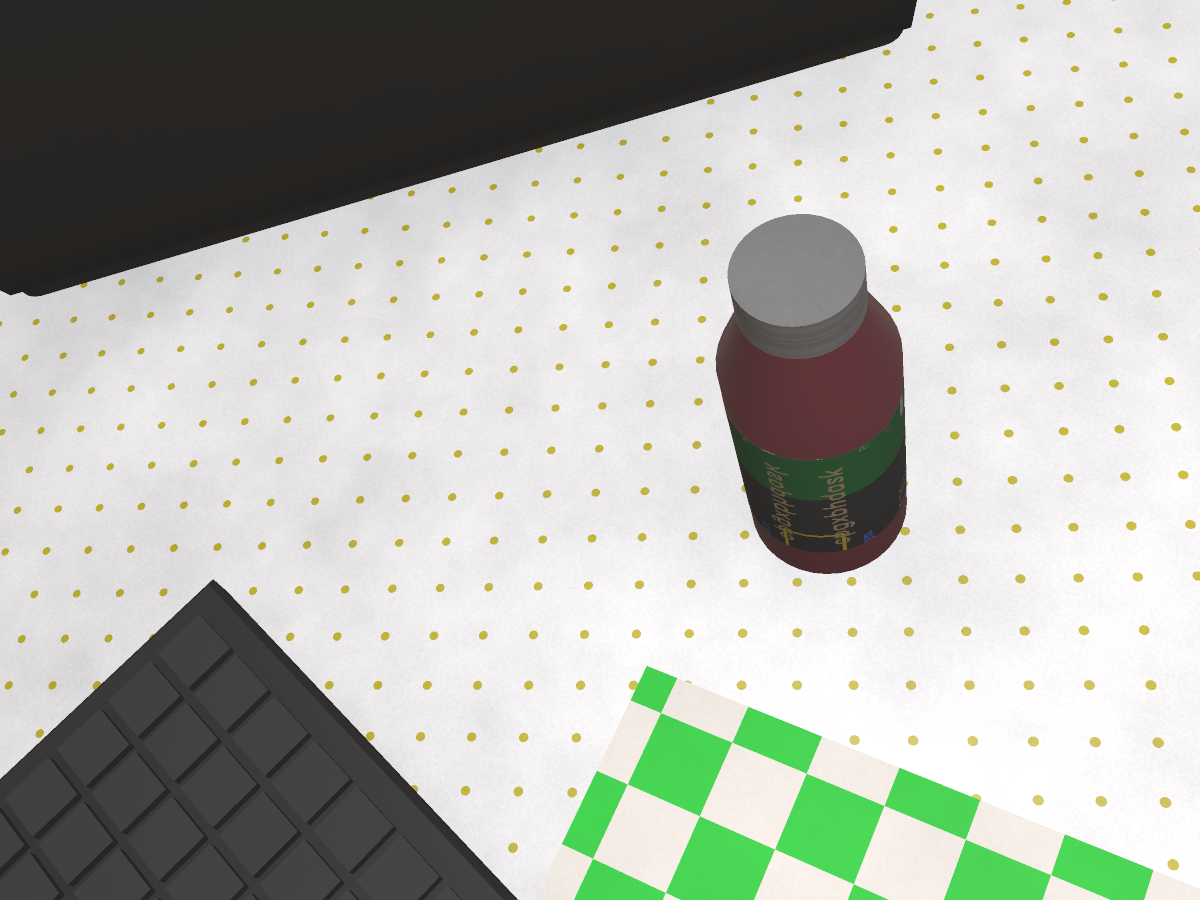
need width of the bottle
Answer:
That'd be about 1.7 in.
